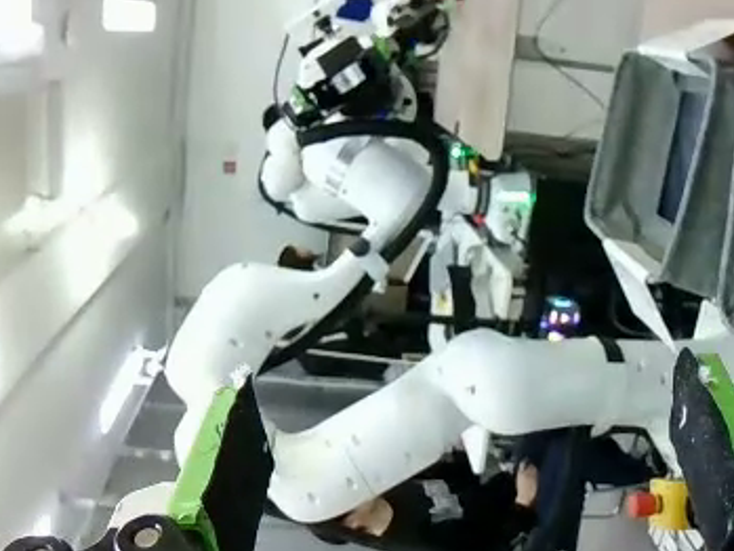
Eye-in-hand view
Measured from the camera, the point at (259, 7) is 5.49 m away.
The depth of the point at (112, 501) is 3.92 m.
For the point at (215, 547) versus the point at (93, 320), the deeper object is the point at (93, 320).
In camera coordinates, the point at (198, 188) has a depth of 5.82 m.
